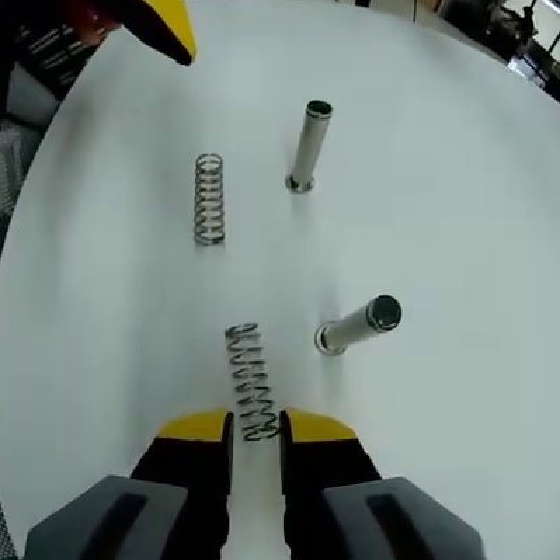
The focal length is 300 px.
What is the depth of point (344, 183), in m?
0.170
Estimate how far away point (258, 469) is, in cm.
11.7
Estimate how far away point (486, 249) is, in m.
0.160
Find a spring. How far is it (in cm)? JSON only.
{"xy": [257, 414], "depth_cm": 12.5}
